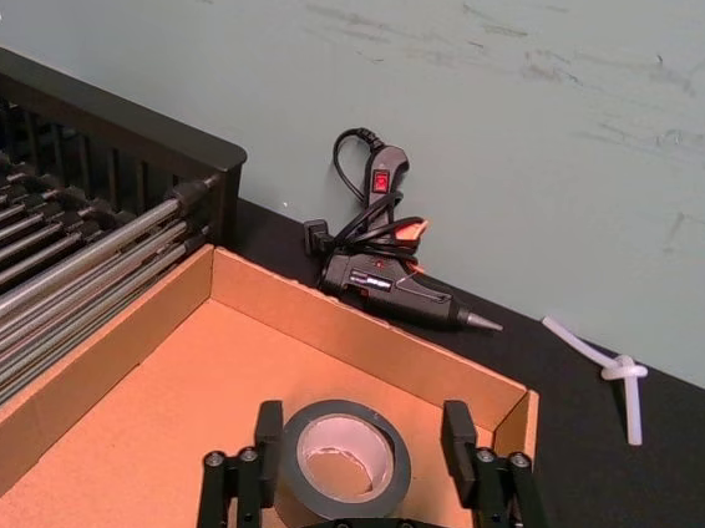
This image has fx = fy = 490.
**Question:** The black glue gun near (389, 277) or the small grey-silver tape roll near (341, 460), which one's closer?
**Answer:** the small grey-silver tape roll

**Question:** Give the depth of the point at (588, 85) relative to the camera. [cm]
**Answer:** ~27.9 centimetres

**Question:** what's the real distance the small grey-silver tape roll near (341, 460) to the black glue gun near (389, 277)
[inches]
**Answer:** ~4.9 inches

